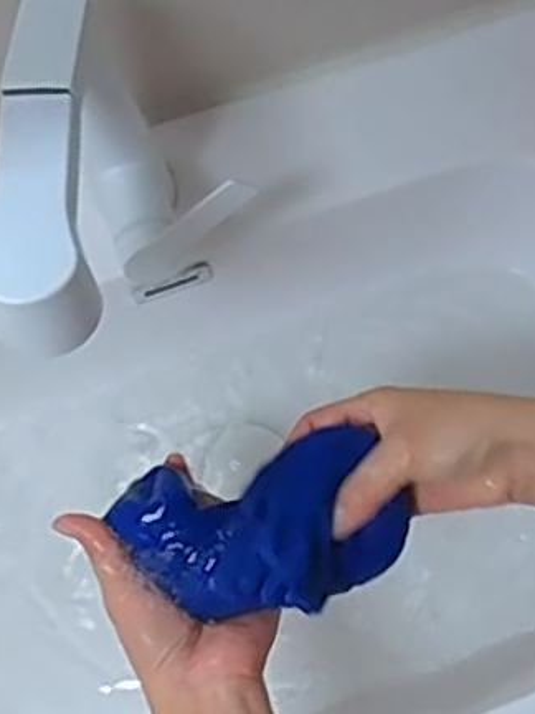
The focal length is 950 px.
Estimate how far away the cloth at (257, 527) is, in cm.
48.5
